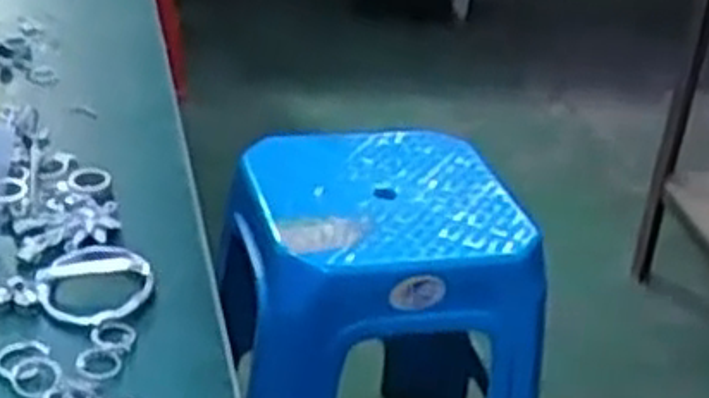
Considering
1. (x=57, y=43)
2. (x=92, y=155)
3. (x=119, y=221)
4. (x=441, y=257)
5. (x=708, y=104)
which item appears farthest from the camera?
(x=708, y=104)

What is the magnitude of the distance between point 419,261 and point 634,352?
24.53 inches

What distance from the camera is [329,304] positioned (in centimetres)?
106.5

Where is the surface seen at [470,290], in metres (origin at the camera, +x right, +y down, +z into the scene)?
(0.115, 0.090, 1.088)

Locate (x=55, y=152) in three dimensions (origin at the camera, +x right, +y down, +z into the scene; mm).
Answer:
(-191, -30, 700)

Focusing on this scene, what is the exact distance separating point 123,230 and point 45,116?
0.520 feet

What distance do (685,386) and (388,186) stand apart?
62.8 centimetres

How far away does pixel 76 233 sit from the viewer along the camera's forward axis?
0.618m

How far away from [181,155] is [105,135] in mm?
54

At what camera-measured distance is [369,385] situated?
57.31 inches

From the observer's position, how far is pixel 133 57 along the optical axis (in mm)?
823

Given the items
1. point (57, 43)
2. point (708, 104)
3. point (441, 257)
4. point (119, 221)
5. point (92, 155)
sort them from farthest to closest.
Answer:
1. point (708, 104)
2. point (441, 257)
3. point (57, 43)
4. point (92, 155)
5. point (119, 221)

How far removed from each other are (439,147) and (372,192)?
15.0cm

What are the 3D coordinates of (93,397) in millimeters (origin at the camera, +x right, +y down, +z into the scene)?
(-121, 92, 509)

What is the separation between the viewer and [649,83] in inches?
111.52

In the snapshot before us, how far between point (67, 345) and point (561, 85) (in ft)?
7.831

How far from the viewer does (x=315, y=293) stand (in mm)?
1065

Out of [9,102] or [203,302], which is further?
[9,102]

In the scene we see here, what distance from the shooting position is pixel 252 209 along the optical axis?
1.212 m

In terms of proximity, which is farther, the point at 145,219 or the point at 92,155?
the point at 92,155

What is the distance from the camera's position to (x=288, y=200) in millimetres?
1141

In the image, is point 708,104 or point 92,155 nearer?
point 92,155

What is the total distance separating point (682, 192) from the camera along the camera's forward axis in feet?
5.203
